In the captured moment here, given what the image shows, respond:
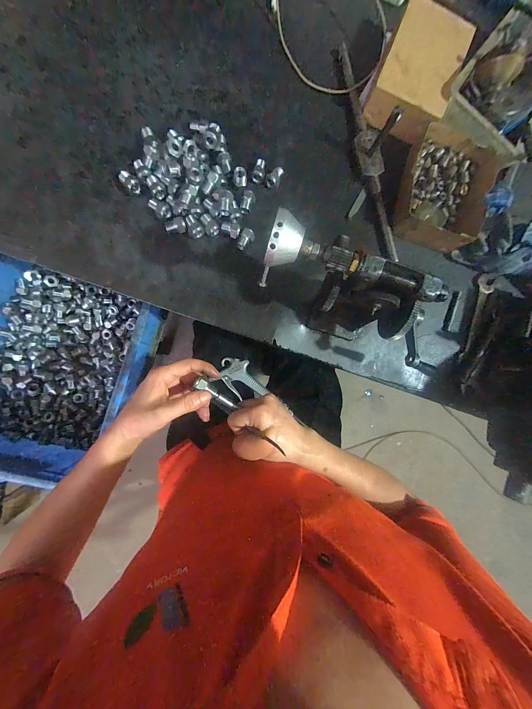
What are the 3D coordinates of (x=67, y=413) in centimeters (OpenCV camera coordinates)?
(-41.7, 12.4, 54.0)

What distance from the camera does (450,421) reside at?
1.123 meters

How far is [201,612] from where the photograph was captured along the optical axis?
0.175 metres

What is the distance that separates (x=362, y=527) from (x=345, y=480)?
0.311 ft

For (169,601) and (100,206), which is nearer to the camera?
(169,601)

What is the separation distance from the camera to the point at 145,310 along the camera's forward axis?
47.9 centimetres

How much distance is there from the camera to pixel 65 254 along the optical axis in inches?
15.14

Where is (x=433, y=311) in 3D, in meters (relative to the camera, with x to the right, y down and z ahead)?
(0.304, -0.077, 0.467)

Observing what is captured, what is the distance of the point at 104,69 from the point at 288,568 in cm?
69.3

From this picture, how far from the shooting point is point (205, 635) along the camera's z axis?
0.534 ft

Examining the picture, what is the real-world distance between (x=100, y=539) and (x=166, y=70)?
1.221 metres

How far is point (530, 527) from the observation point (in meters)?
1.149

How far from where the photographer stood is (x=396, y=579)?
206 millimetres

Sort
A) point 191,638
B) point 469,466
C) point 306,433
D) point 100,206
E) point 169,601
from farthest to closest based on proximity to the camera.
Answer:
1. point 469,466
2. point 100,206
3. point 306,433
4. point 169,601
5. point 191,638

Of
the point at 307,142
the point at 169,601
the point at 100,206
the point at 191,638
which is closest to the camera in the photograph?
the point at 191,638

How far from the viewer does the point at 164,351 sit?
0.964 metres

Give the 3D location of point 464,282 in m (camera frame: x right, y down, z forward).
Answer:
(0.360, -0.131, 0.467)

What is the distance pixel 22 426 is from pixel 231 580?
1.893ft

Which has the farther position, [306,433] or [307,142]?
[307,142]

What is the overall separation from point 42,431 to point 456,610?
70.6 cm

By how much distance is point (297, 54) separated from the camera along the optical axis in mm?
437

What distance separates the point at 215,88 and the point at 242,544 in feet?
2.084

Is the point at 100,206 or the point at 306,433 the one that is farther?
the point at 100,206
